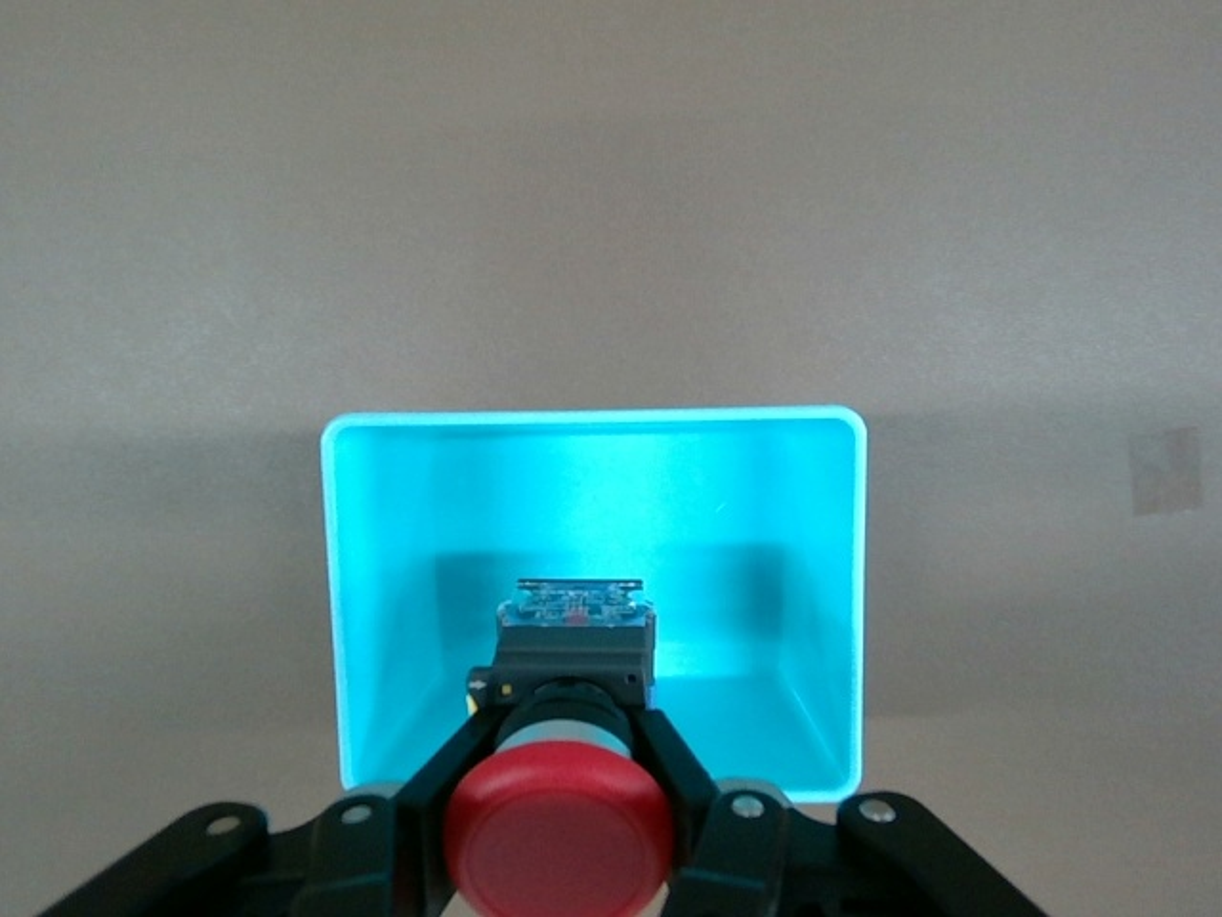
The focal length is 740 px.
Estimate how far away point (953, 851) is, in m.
0.099
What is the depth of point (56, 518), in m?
0.270
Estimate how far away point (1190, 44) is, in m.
0.246
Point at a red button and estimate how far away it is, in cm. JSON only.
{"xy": [558, 826], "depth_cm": 11.5}
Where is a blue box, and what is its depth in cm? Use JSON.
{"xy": [732, 507], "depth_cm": 26.4}
